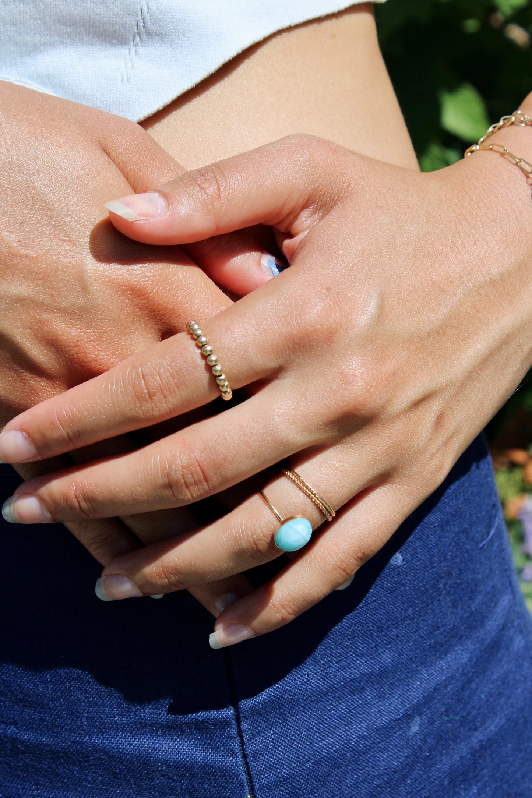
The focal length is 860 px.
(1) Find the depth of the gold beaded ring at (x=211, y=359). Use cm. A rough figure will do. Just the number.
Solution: 18
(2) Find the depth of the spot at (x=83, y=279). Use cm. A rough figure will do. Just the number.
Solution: 18
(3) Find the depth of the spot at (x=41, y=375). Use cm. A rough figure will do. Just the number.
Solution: 19
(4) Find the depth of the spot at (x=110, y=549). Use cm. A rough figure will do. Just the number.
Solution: 20
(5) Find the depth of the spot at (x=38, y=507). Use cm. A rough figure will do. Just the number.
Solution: 19
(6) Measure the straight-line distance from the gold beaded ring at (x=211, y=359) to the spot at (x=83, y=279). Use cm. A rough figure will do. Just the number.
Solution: 3
